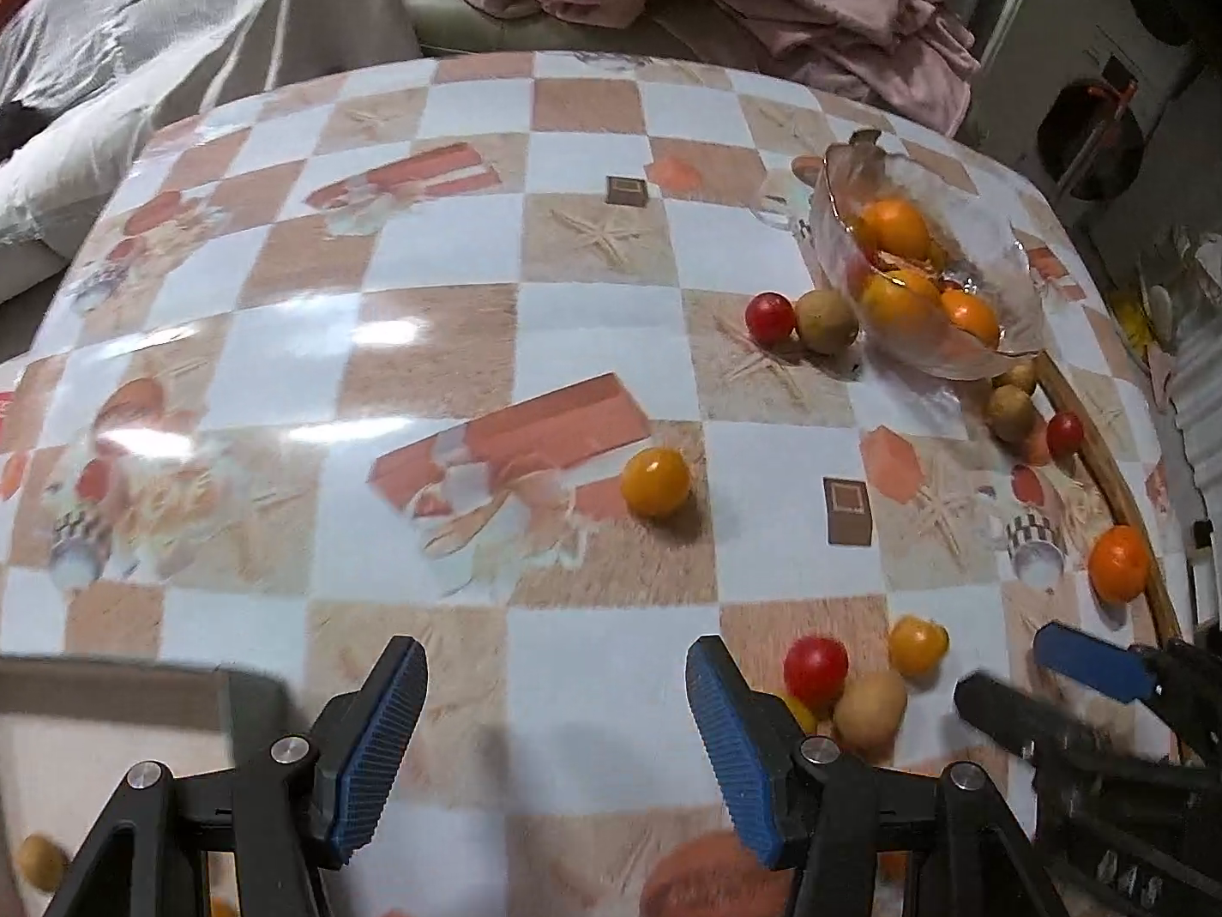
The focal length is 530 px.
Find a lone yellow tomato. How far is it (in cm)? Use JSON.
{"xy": [656, 483], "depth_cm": 15.7}
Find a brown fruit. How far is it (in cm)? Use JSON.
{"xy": [870, 706], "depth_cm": 12.9}
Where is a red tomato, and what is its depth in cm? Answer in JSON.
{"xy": [817, 667], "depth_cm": 13.6}
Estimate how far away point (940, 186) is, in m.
0.183
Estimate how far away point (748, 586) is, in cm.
16.3
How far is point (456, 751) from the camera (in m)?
0.146
